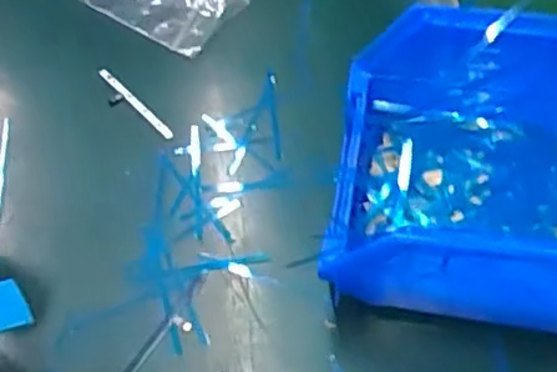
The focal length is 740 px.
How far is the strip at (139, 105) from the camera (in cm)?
37.6
